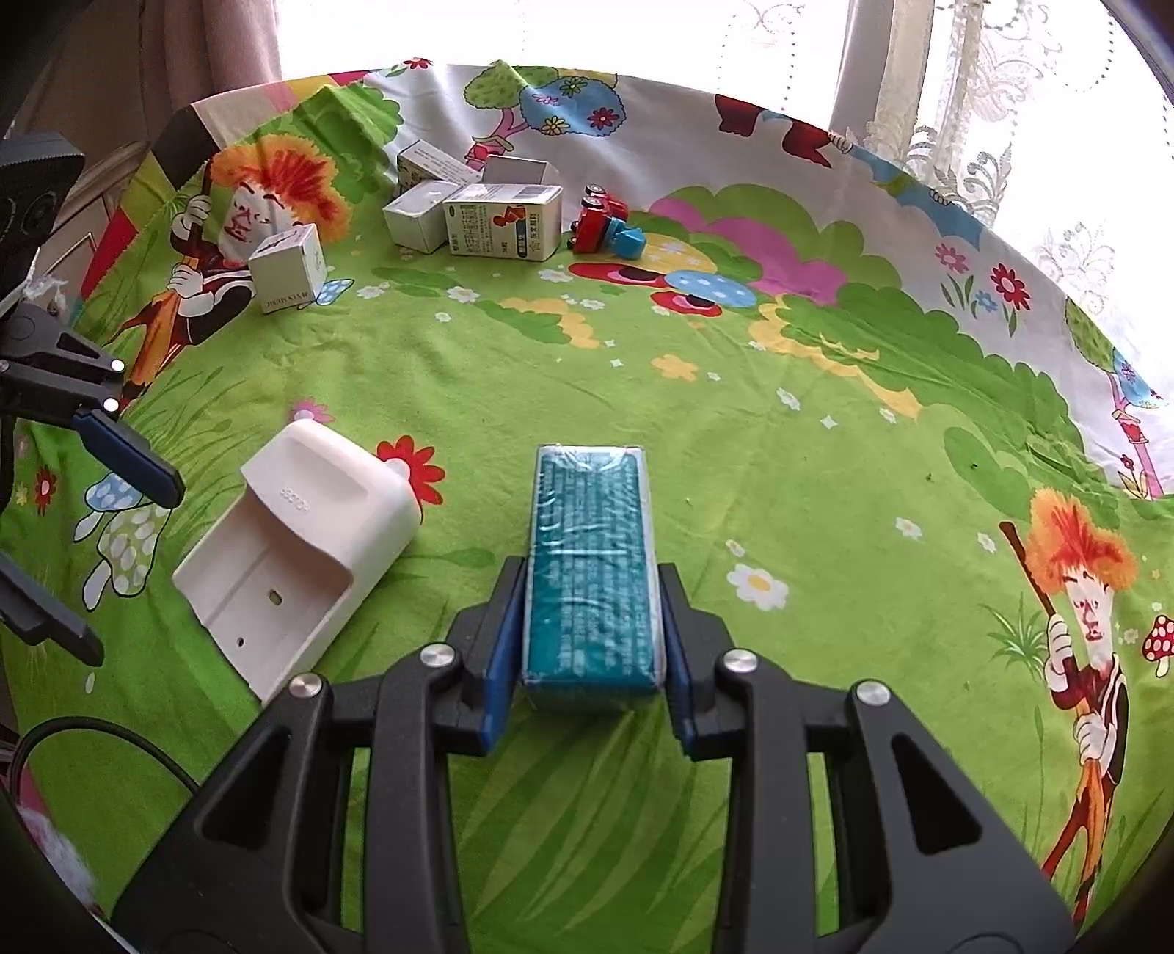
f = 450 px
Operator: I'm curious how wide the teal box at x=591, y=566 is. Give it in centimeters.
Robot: 3.0 cm
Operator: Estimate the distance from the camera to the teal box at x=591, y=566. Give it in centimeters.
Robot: 10.1 cm
